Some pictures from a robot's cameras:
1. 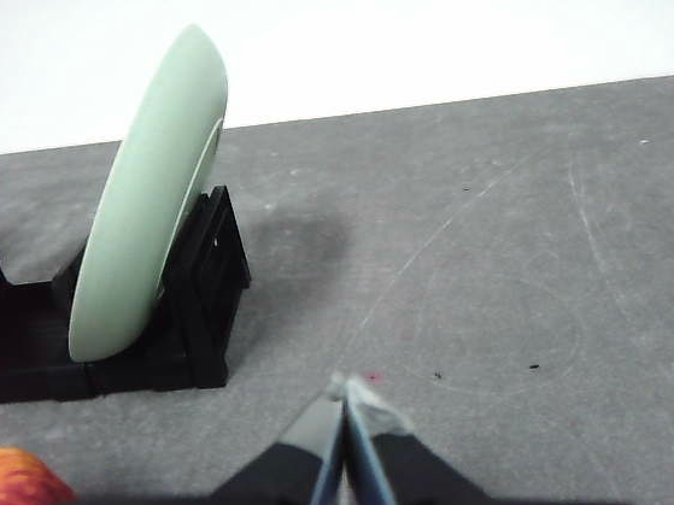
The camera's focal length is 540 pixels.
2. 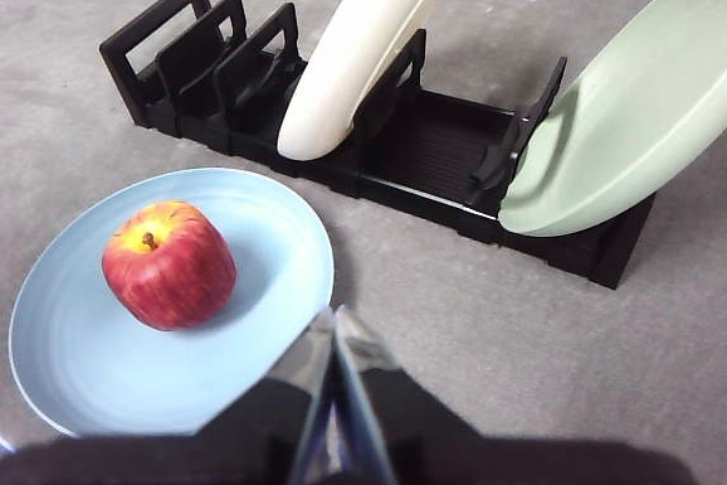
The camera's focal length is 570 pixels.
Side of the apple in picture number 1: left.
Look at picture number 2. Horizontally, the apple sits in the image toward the left.
